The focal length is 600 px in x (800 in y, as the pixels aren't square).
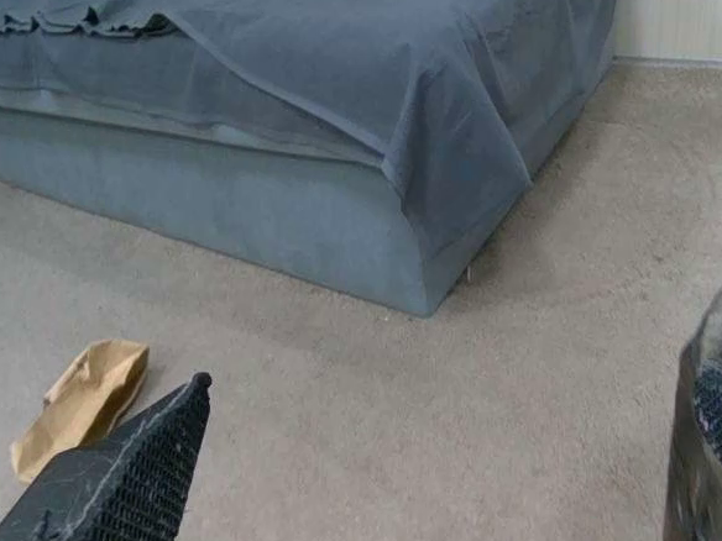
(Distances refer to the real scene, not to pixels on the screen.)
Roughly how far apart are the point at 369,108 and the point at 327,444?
30.5 cm

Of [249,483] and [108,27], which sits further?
[108,27]

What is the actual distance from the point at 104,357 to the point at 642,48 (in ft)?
3.782

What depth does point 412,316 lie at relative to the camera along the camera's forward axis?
86.2 centimetres

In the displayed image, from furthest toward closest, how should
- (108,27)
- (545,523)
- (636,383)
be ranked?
1. (108,27)
2. (636,383)
3. (545,523)

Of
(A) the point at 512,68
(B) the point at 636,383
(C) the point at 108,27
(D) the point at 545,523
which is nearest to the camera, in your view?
(D) the point at 545,523

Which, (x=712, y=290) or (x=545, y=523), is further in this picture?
(x=712, y=290)

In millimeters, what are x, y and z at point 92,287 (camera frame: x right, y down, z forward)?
(-474, 24, 1107)

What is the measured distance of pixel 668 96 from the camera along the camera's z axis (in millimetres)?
1156

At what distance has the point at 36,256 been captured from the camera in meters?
1.231

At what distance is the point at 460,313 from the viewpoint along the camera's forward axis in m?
0.848

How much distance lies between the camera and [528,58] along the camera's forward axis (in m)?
0.835

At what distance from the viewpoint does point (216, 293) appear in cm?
100.5

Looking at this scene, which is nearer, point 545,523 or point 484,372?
point 545,523

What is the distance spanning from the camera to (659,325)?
74.1 centimetres

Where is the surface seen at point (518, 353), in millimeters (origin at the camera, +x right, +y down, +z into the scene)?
(203, 81, 762)

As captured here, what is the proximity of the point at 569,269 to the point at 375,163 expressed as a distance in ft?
1.055

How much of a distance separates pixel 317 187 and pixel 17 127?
84.4 centimetres

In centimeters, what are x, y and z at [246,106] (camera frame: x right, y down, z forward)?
(-15.4, -16.6, 85.4)

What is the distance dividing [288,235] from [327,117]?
23.1cm

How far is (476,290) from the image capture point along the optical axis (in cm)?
87.2

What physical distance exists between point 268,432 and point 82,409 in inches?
10.02

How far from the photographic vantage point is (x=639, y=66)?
1279 mm
